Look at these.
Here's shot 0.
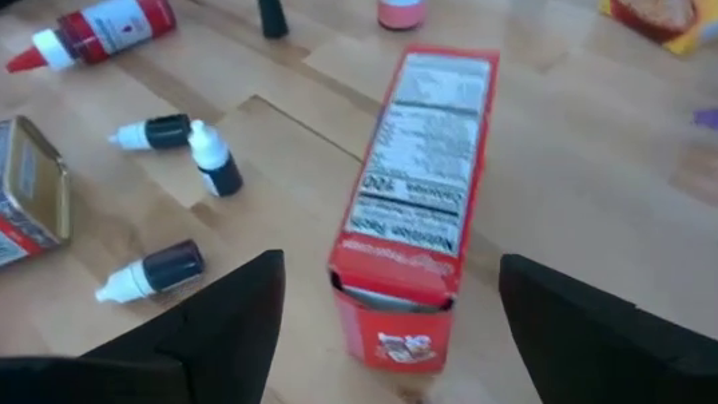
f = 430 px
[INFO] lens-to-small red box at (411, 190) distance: 15 centimeters.
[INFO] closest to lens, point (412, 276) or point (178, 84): Point (412, 276).
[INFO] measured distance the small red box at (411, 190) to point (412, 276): 3 centimeters.
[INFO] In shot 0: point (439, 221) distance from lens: 14 centimeters.
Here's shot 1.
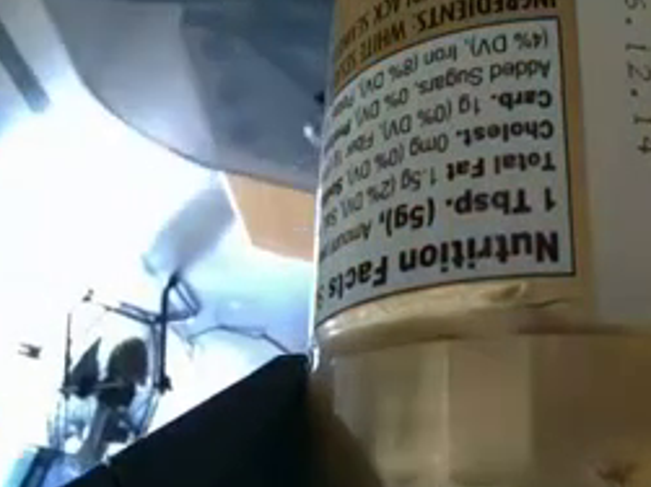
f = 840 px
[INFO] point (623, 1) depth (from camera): 9 centimeters.
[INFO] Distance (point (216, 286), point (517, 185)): 253 centimeters.
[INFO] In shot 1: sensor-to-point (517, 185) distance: 9 centimeters.
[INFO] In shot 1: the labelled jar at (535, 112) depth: 9 centimeters.
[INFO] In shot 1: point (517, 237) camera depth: 8 centimeters.
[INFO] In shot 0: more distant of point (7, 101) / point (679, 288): Point (7, 101).
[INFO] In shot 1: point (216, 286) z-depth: 259 centimeters.
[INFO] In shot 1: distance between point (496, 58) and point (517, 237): 2 centimeters.
